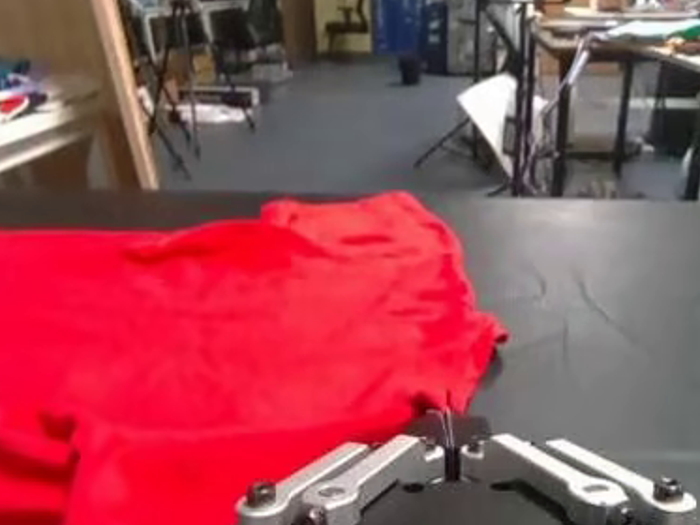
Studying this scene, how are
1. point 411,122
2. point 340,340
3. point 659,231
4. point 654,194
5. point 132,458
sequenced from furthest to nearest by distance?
point 411,122 > point 654,194 > point 659,231 > point 340,340 > point 132,458

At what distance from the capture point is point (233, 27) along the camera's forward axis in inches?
239.14

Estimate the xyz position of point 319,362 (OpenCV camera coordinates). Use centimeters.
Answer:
(-1.6, 5.7, 35.1)

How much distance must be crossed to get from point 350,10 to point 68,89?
20.883 feet

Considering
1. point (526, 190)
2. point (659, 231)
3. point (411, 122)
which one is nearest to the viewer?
point (659, 231)

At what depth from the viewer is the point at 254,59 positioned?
19.909ft

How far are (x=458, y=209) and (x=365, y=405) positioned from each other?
290mm

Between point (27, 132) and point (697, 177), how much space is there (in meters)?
2.018

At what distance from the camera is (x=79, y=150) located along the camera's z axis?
125.8 cm

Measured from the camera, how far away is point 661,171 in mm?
3096

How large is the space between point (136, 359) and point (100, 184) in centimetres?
103.1

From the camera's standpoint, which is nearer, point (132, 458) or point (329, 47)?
point (132, 458)

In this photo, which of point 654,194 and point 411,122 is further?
point 411,122

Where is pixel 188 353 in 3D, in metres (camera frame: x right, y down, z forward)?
(-0.092, 0.053, 0.369)

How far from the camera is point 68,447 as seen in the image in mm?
289

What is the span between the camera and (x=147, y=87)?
170.41 inches

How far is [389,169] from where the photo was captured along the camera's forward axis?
3409 mm

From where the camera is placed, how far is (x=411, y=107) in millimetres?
4773

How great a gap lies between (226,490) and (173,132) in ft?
14.089

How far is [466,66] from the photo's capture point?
607.3 cm

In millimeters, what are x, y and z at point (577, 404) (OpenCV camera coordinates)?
(115, 72, 302)

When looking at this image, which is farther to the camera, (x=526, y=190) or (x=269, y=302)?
(x=526, y=190)

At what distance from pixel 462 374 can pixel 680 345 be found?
133 mm
